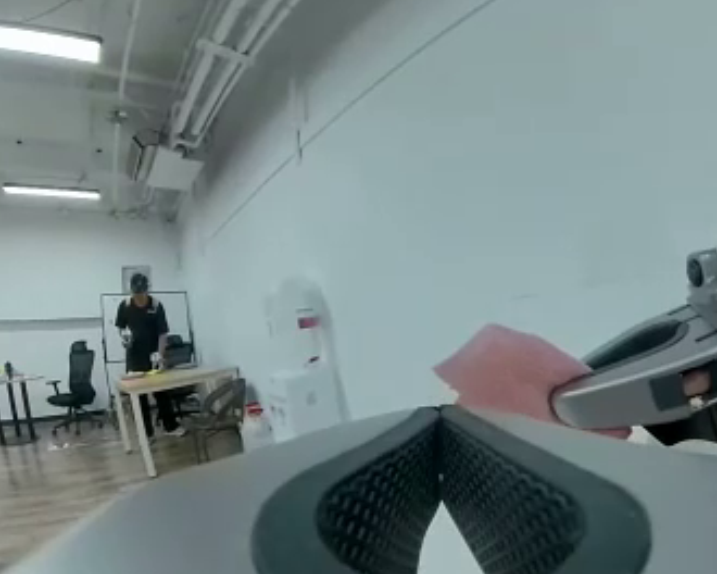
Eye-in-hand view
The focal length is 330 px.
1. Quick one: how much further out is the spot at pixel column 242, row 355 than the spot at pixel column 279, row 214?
0.74 m more distance.
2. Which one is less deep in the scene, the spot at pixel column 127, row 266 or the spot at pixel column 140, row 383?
Pretty sure it's the spot at pixel column 140, row 383.
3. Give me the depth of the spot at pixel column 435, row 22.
1.16 m from the camera.
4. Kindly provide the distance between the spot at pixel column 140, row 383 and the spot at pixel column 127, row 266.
~3.17 m
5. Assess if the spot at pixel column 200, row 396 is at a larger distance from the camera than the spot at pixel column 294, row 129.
yes
